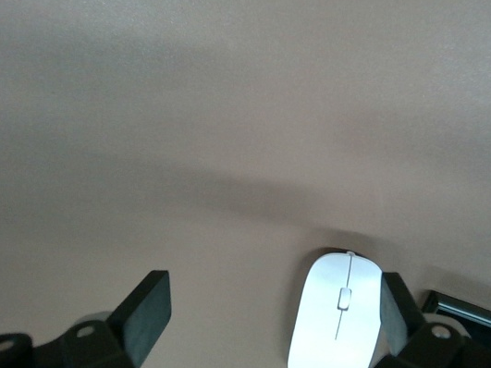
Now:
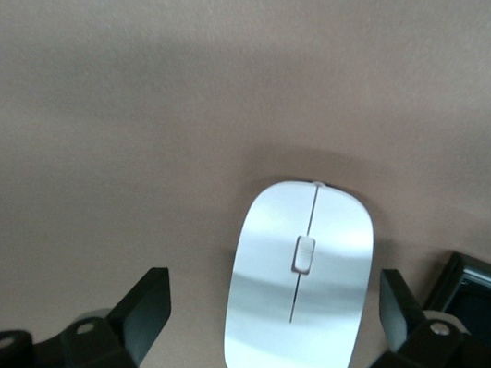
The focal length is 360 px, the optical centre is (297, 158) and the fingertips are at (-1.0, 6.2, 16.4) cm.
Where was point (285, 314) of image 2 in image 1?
[332, 335]
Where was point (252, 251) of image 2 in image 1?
[312, 298]
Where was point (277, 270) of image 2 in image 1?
[328, 309]
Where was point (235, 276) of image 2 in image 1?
[300, 313]
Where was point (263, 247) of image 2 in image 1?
[319, 295]
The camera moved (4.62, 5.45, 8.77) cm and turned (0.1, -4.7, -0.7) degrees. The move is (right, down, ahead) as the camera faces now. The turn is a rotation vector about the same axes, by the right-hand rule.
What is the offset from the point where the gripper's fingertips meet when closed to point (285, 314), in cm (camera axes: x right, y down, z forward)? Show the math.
In image 1: (332, 335)
Lens distortion: small
Corrected for the turn = (332, 335) rotated by (-0.1, 4.7, 0.7) degrees = (360, 338)
Disparity in x = 360 − 285 = 75 px
Pixels from centre = 360 − 297 = 63 px
Depth = (focal length × move right − pixels from centre × move ahead) / disparity = (360 × 4.62 − 63 × 8.77) / 75 = (1663.2 − 552.51) / 75 = 1110.69 / 75 = 14.8 cm
Right of the camera = (x − centre x) × depth / focal length = (285 − 297) × 14.8 / 360 = -0.5 cm
Down from the camera = (y − centre y) × depth / focal length = (314 − 158) × 14.8 / 360 = 6.4 cm
Offset = (right, down, depth) − fingertips = (-0.5, 6.4, 14.8) − (-1.0, 6.2, 16.4) = (0.5, 0.2, -1.6) cm
If I closed now, would that point be between the fingertips? yes
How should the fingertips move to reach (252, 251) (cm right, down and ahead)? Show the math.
In image 1: (312, 298)
Lens distortion: small
Corrected for the turn = (312, 298) rotated by (-0.1, 4.7, 0.7) degrees = (340, 300)
Disparity in x = 340 − 252 = 88 px
Pixels from centre = 340 − 297 = 43 px
Depth = (focal length × move right − pixels from centre × move ahead) / disparity = (360 × 4.62 − 43 × 8.77) / 88 = (1663.2 − 377.11) / 88 = 1286.09 / 88 = 14.6 cm
Right of the camera = (x − centre x) × depth / focal length = (252 − 297) × 14.6 / 360 = -1.8 cm
Down from the camera = (y − centre y) × depth / focal length = (251 − 158) × 14.6 / 360 = 3.8 cm
Offset = (right, down, depth) − fingertips = (-1.8, 3.8, 14.6) − (-1.0, 6.2, 16.4) = (-0.8, -2.4, -1.8) cm
If I closed now, would that point be between the fingertips? no
